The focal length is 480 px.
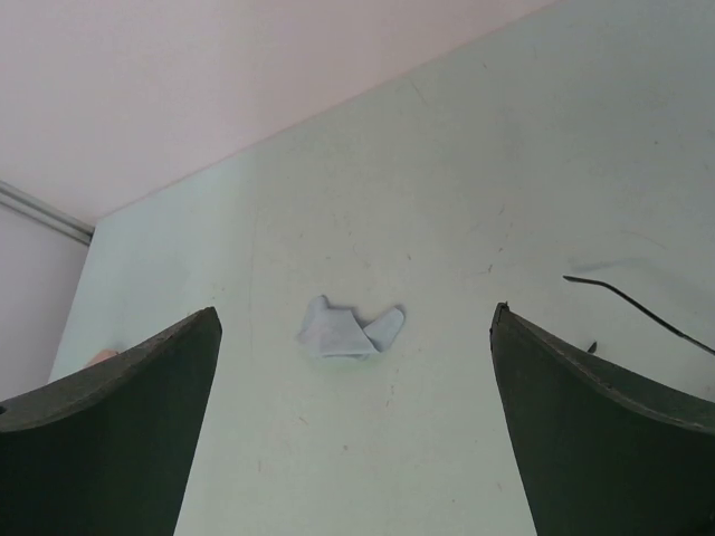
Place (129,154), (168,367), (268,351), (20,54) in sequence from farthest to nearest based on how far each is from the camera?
(129,154) → (20,54) → (268,351) → (168,367)

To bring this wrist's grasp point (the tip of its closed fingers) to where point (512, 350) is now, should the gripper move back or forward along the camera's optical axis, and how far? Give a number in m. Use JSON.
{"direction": "back", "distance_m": 0.020}

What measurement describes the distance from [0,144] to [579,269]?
0.842 meters

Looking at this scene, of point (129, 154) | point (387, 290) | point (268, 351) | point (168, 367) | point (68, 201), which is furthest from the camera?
point (68, 201)

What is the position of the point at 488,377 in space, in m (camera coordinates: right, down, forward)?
(0.110, 0.093, 0.404)

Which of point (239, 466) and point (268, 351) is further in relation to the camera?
point (268, 351)

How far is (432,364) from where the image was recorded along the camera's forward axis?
436 millimetres

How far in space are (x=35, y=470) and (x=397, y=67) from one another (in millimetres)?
627

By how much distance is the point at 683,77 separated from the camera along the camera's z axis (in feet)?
1.395

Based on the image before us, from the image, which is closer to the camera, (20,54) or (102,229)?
(20,54)

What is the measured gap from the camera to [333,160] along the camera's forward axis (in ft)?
2.064

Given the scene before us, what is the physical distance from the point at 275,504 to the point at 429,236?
0.304 m

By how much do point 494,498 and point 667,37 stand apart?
0.444 metres

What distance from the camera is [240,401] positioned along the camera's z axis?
539 mm

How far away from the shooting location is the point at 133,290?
0.754 metres

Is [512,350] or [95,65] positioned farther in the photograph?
[95,65]

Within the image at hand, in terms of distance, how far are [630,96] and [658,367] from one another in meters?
0.255

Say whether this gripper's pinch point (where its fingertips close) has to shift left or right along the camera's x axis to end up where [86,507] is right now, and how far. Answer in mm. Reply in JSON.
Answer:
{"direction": "left", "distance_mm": 43}

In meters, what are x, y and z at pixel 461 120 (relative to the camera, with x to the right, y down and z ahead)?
(0.118, -0.167, 0.541)

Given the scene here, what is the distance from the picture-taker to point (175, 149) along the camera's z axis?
75.2cm

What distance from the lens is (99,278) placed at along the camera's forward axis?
0.832m

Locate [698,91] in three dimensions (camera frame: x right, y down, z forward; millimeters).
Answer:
(296, -153, 412)

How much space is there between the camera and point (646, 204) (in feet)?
1.297

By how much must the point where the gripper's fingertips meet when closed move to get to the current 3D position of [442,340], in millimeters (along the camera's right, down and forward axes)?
(79, 49, 291)

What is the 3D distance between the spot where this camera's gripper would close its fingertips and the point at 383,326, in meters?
0.328

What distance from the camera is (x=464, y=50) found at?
587 millimetres

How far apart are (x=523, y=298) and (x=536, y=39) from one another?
0.309 meters
